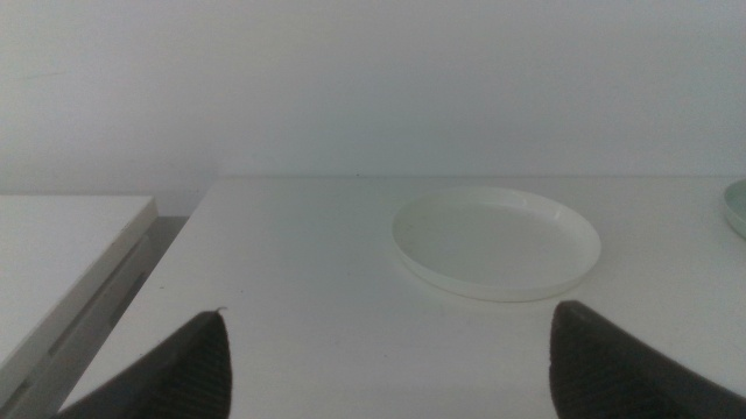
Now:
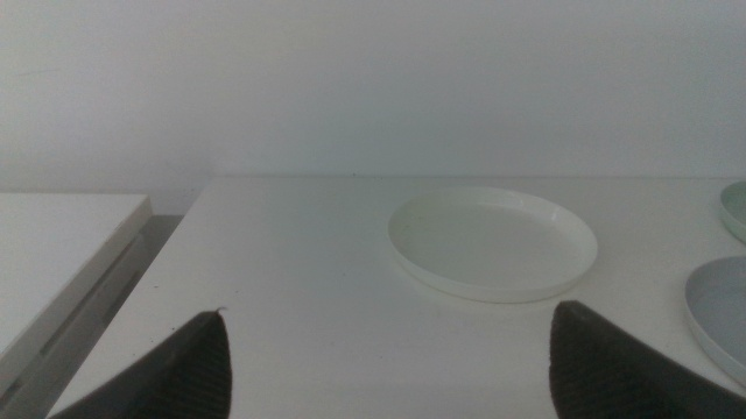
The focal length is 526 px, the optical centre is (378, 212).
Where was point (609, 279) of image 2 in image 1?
[611, 278]
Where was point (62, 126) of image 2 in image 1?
[68, 128]
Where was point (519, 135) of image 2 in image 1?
[522, 135]
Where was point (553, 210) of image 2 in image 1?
[556, 209]
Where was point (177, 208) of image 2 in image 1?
[182, 210]
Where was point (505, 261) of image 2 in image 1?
[508, 260]
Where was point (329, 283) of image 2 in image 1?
[333, 283]
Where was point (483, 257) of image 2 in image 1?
[486, 257]
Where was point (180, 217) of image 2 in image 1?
[185, 218]
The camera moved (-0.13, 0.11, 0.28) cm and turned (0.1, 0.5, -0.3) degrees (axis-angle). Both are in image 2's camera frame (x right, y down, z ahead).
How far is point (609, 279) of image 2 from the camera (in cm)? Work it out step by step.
Match in image 1: (611, 278)
Lens distortion: small
Without the rotation = (611, 278) rotated by (-0.1, -0.5, 0.3) degrees = (605, 280)
Disparity in x = 605 - 609 = -4 px, too small to triangulate
Estimated depth: about 43.8 cm
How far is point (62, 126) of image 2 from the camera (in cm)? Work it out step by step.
Match in image 1: (68, 128)
Lens distortion: small
Without the rotation = (68, 128) rotated by (-0.1, -0.5, 0.3) degrees = (62, 127)
Disparity in y = 127 - 126 = 1 px, too small to triangulate
Estimated depth: about 61.4 cm
